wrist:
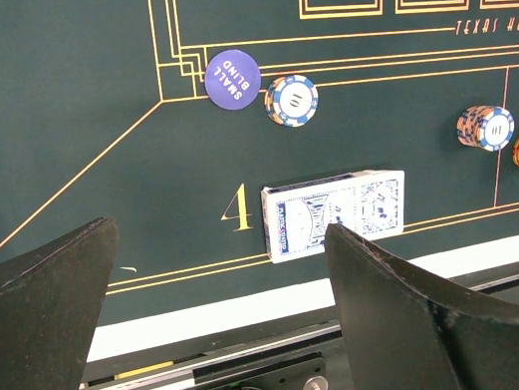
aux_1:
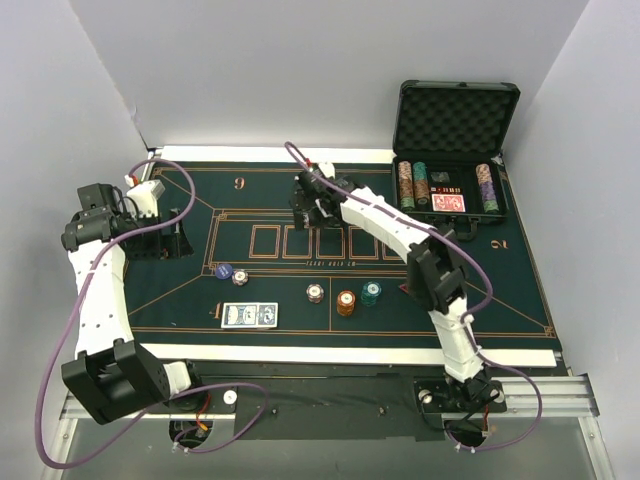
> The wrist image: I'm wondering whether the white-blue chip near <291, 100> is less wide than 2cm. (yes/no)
no
